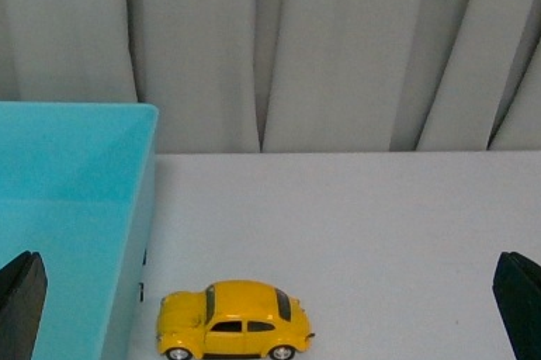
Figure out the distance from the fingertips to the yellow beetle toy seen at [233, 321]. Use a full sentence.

From the fingertips, the distance to the yellow beetle toy seen at [233, 321] comes to 27.1 centimeters.

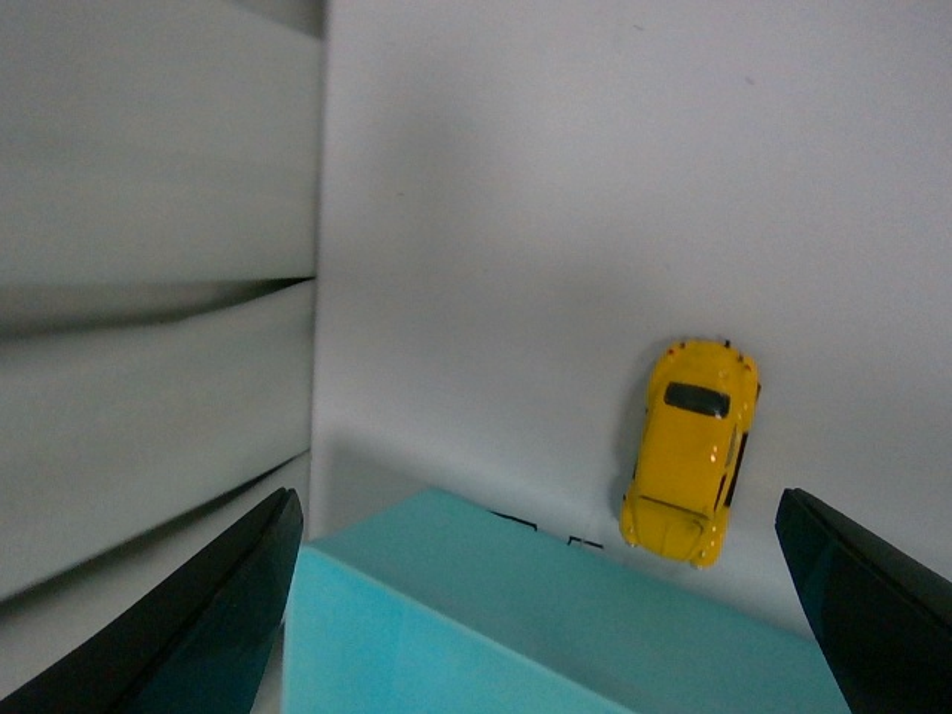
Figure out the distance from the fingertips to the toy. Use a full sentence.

From the fingertips, the distance to the toy comes to 16.1 centimeters.

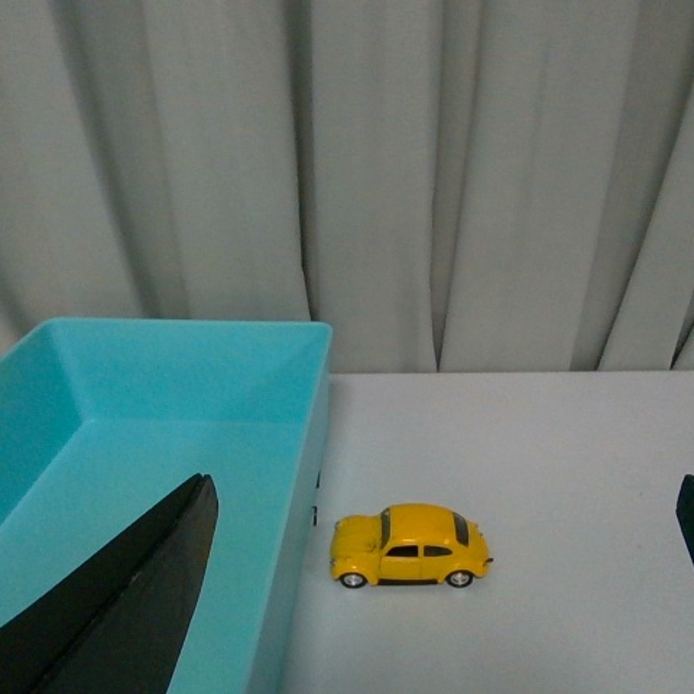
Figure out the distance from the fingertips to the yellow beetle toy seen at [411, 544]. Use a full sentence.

From the fingertips, the distance to the yellow beetle toy seen at [411, 544] comes to 27.0 centimeters.

